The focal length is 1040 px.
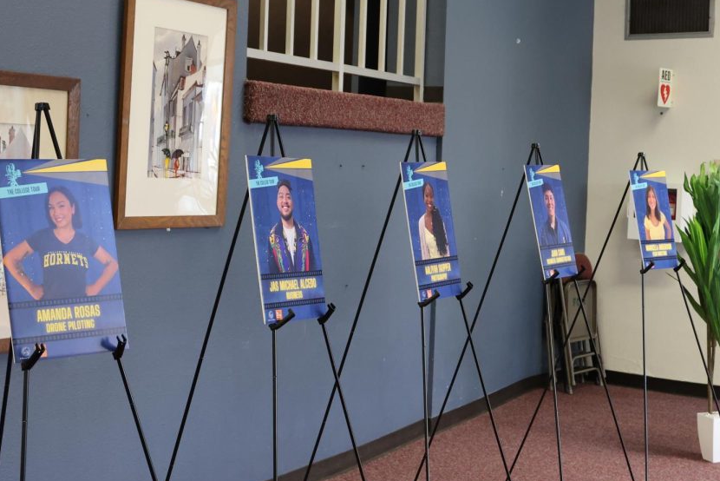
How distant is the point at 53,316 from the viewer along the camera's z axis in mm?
2305

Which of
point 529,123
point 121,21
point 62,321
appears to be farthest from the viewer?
point 529,123

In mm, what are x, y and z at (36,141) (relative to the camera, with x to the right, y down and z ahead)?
(-716, -218, 2357)

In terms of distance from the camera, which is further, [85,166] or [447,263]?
[447,263]

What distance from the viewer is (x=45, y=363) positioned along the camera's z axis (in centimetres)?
305

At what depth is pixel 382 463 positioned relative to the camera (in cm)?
447

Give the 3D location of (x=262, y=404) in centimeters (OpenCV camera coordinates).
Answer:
(-36, 60, 388)

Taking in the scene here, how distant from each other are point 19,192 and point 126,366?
43.7 inches

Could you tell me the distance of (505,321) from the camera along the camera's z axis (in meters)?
5.55

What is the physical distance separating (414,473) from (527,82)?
7.54 feet

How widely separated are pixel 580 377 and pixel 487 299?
115cm

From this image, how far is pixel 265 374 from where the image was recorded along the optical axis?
12.8 feet

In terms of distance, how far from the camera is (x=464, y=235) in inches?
200

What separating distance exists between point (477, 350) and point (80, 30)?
2843 mm

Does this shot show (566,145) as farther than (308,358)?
Yes

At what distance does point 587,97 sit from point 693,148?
706mm

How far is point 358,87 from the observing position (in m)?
5.01

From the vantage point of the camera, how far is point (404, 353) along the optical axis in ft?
15.4

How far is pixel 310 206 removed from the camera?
120 inches

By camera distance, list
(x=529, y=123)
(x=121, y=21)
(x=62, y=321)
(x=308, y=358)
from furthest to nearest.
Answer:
(x=529, y=123)
(x=308, y=358)
(x=121, y=21)
(x=62, y=321)

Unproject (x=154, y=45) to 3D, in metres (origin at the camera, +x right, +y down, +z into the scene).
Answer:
(-0.64, -0.61, 3.29)

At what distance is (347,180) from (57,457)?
66.1 inches

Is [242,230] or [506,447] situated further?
[506,447]
